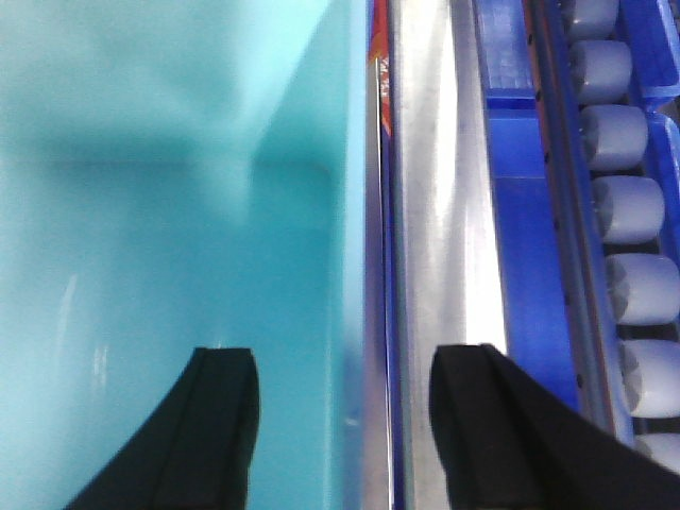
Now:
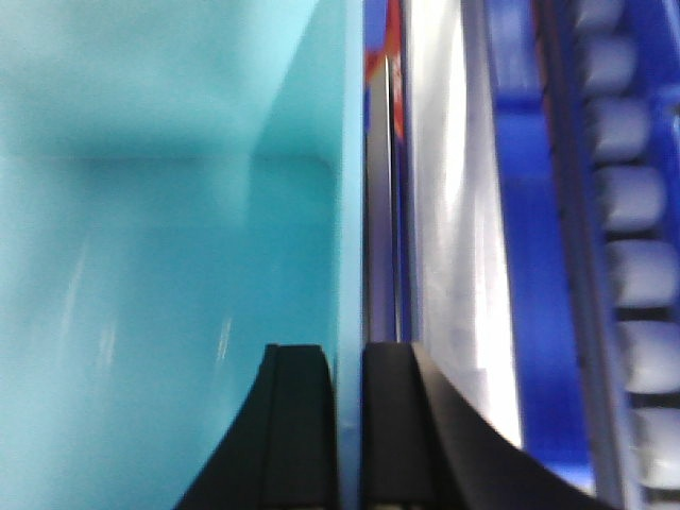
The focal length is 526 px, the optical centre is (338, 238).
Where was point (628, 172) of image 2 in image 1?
[626, 181]
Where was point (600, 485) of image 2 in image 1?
hidden
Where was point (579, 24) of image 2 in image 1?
[573, 24]
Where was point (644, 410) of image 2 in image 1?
[645, 435]
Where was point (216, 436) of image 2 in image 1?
hidden
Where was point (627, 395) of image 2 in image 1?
[627, 419]
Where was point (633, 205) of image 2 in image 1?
[632, 216]
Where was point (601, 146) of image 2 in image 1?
[598, 153]
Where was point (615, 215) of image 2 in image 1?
[613, 227]
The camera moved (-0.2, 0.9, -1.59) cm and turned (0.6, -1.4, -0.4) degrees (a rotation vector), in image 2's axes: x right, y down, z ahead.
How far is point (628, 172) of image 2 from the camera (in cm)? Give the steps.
Same point in image 1: (626, 181)
Lens distortion: small
Without the rotation = (626, 181) rotated by (-0.6, 1.4, 0.4) degrees = (643, 188)
Shift in y = 188 - 172 = 16 px
Pixels from centre = 188 - 238 = -50 px
Depth = (focal length * move down - pixels from centre * move ahead) / shift = (526 * 0.9 - (-50) * (-1.59)) / 16 = (473.4 - 79.5) / 16 = 393.9 / 16 = 24.6 cm
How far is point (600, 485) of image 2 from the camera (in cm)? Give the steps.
Same point in image 1: hidden, so can't triangulate
Depth ~ 25.7 cm
